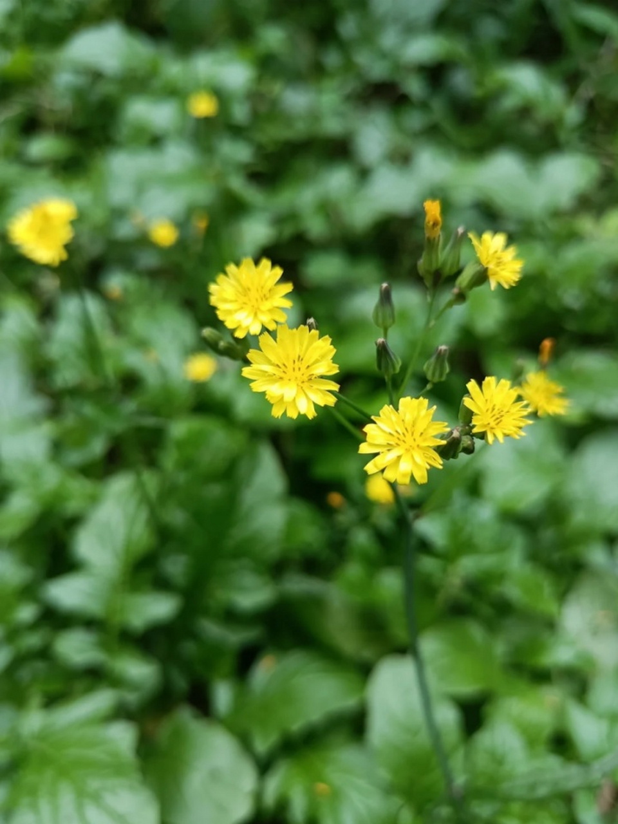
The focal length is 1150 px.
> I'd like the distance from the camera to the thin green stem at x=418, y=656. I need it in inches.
The thin green stem at x=418, y=656 sits about 9.1 in away.
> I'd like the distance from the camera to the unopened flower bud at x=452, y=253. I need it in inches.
The unopened flower bud at x=452, y=253 sits about 8.3 in away.
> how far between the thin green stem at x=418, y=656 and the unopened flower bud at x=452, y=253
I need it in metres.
Roughly 0.081 m.
